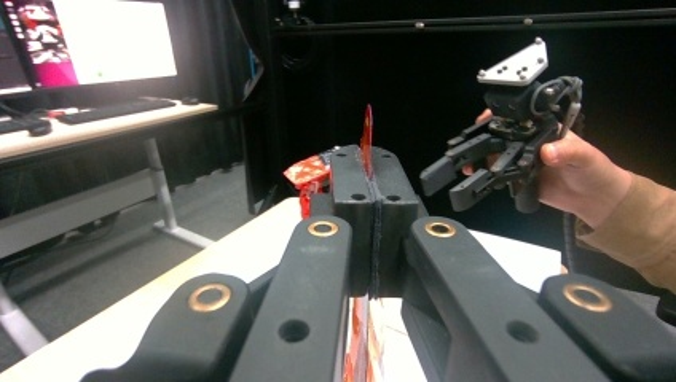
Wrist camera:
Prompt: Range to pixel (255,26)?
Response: 1.48 meters

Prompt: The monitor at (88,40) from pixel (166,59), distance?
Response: 0.34 meters

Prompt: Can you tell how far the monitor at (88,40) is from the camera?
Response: 1.47 meters

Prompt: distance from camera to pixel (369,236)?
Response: 0.09 meters

